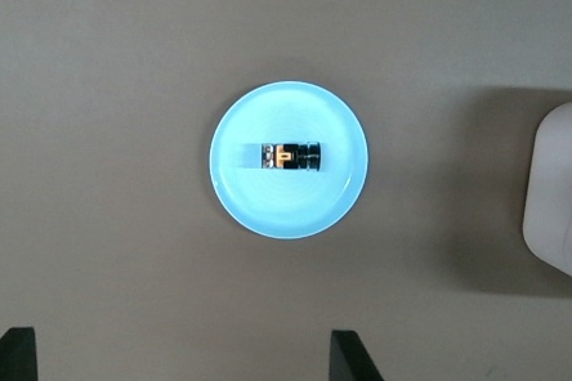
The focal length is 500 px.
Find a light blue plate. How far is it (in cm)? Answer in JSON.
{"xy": [277, 202], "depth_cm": 60.6}
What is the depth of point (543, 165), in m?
0.573
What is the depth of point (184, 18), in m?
0.584
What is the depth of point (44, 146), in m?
0.599
